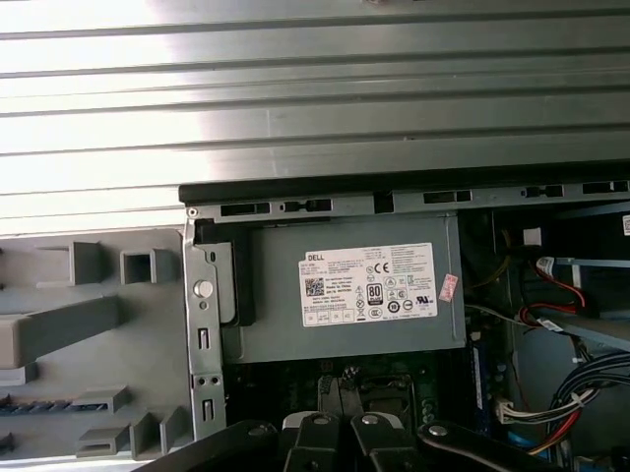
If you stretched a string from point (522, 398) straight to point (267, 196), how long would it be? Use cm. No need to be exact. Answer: around 31 cm
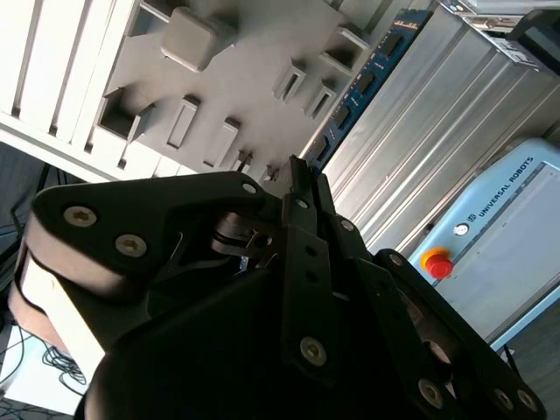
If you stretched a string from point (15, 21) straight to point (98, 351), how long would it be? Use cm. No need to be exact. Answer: around 40 cm
